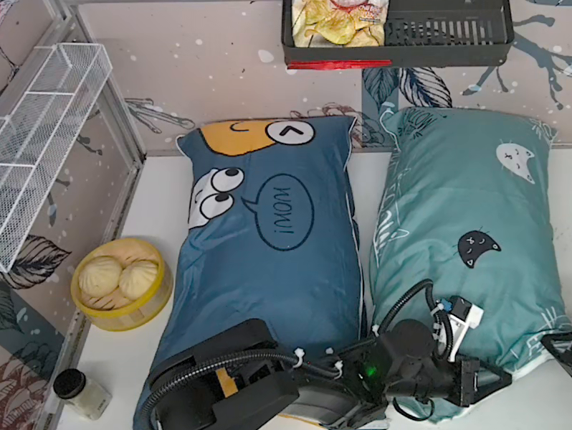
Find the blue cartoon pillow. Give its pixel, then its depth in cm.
(267, 234), 90.1 cm
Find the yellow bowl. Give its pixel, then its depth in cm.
(123, 283), 94.5 cm
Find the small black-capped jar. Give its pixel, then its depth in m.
(82, 396), 0.788 m
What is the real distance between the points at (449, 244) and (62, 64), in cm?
75.2
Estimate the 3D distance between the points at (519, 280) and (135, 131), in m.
0.924
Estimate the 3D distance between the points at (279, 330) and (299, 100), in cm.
56.3
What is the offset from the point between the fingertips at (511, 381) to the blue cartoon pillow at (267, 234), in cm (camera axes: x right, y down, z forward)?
-38.3, -20.6, 13.3
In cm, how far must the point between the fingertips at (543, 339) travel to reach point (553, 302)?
9.1
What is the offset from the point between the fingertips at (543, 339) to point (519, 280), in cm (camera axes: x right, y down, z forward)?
-1.7, -7.8, 6.2
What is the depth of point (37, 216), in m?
0.727
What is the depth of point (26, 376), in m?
0.877
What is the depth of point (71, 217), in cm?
102.3
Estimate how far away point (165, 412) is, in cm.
47.8
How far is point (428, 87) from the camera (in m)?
1.166
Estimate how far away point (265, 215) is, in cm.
92.6
